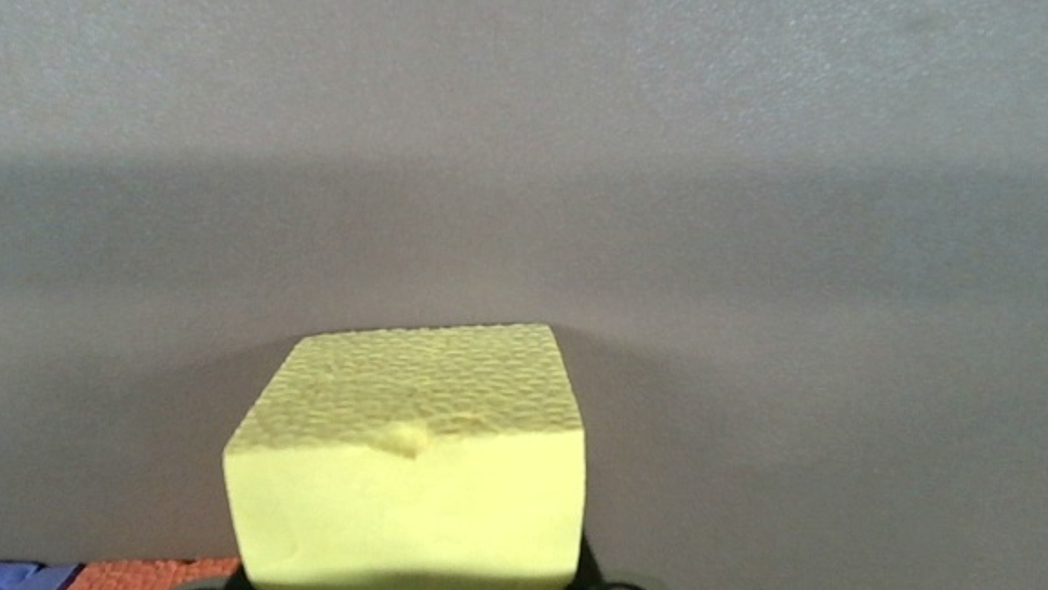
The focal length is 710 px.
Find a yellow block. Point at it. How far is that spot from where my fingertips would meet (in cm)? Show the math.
Where the fingertips would meet: at (427, 529), depth ≈ 16.4 cm
Yellow block: at (406, 470), depth ≈ 10.9 cm
Forward = object depth - fingertip depth = 10.9 - 16.4 = -5.5 cm
Right of the fingertips ≈ 0.0 cm
Down from the fingertips ≈ -2.9 cm
Total distance = √(forward² + right² + down²) = √((-5.5)² + 0.0² + (-2.9)²) = 6.2 cm
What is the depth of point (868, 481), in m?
0.176
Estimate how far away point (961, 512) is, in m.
0.178
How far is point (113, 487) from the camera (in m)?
0.179
